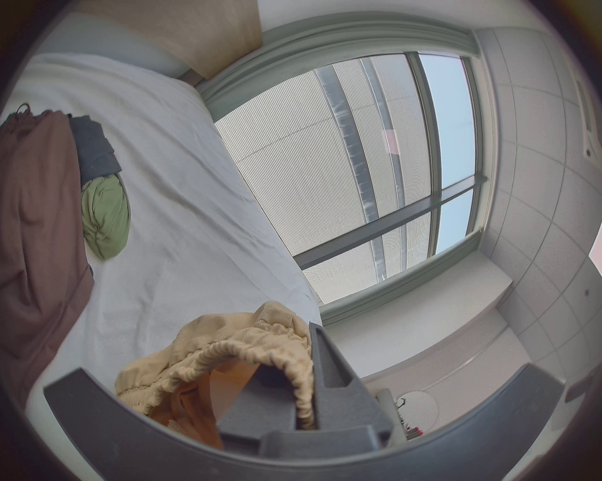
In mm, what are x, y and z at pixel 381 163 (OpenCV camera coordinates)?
(690, -656, 1221)

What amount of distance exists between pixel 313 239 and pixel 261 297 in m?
1.015

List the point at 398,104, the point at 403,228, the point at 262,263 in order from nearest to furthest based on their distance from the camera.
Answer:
the point at 262,263 < the point at 398,104 < the point at 403,228

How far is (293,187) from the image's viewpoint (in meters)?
1.232

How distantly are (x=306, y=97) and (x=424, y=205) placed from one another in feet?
4.816

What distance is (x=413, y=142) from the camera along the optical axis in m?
1.133

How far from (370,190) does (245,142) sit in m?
1.085

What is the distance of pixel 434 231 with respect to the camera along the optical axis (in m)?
1.638

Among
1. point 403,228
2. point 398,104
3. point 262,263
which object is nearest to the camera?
point 262,263

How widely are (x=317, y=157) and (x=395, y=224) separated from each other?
37.33 inches

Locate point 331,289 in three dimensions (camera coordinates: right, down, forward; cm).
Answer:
(34.0, 53.7, 175.5)

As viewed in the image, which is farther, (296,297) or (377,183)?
(377,183)

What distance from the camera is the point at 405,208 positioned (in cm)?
148.2

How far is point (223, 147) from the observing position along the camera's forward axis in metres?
0.821

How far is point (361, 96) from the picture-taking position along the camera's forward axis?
907 millimetres

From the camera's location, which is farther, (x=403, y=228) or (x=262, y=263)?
(x=403, y=228)

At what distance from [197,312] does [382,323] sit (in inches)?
84.38

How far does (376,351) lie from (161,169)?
7.636 feet

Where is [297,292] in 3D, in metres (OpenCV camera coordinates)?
(-0.020, 0.348, 1.081)

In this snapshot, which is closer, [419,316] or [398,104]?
[398,104]

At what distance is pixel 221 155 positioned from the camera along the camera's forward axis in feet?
2.486

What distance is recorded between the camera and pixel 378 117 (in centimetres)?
100.5

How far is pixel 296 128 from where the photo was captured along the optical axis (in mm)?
993
